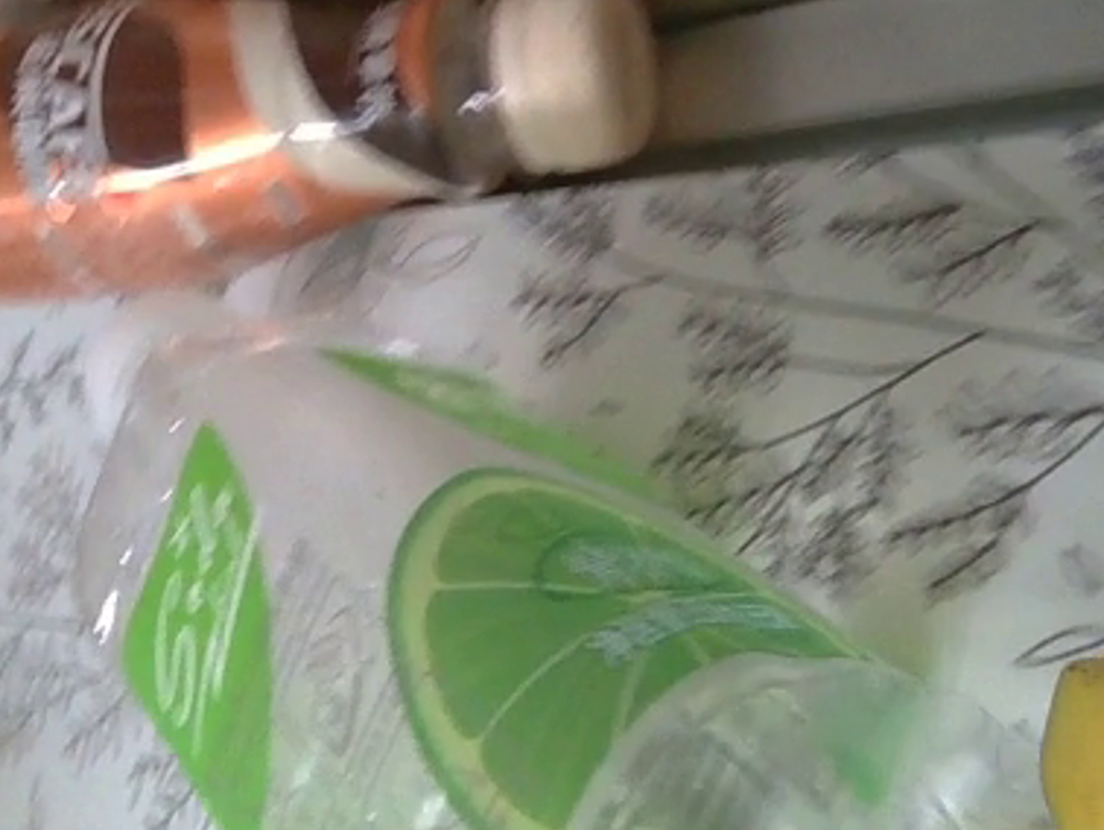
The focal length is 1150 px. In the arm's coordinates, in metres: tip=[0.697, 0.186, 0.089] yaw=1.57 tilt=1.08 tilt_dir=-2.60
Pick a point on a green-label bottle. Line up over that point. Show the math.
Green-label bottle: at (576, 697)
Where the gripper would land: (517, 721)
Gap right in the picture: about 0.004 m
Gap up in the picture: about 0.002 m
Picture right, in the arm's axes = (cos(yaw), sin(yaw)) = (cos(1.57), sin(1.57)) = (0.001, 1.000)
Picture up, in the arm's axes = (-sin(yaw), cos(yaw)) = (-1.000, 0.001)
Move = gap right * picture right + gap up * picture up = 0.004 * (0.001, 1.000) + 0.002 * (-1.000, 0.001) = (-0.002, 0.004) m
New position = tip + move = (0.697, 0.186) + (-0.002, 0.004) = (0.695, 0.190) m
Length of the move = sqrt((-0.002)^2 + 0.004^2) = 0.004 m
Lined up before the move (within 0.02 m)? 0.004 < 0.02, so yes
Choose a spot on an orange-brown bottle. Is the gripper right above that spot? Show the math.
Orange-brown bottle: at (170, 144)
Where the gripper would land: (517, 721)
Gap right in the picture: about -0.088 m
Gap up in the picture: about 0.100 m
Picture right, in the arm's axes = (cos(yaw), sin(yaw)) = (cos(1.57), sin(1.57)) = (0.001, 1.000)
Picture up, in the arm's axes = (-sin(yaw), cos(yaw)) = (-1.000, 0.001)
Move = gap right * picture right + gap up * picture up = -0.088 * (0.001, 1.000) + 0.100 * (-1.000, 0.001) = (-0.100, -0.088) m
New position = tip + move = (0.697, 0.186) + (-0.100, -0.088) = (0.597, 0.098) m
Length of the move = sqrt((-0.100)^2 + (-0.088)^2) = 0.133 m
Lined up (within 0.02 m)? 0.133 >= 0.02, so no
